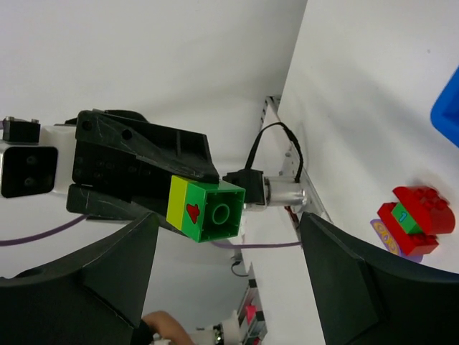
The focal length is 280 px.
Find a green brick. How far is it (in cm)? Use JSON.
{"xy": [400, 213], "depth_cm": 31.8}
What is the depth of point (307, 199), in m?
0.59
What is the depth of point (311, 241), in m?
0.13
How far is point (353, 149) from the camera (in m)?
0.45
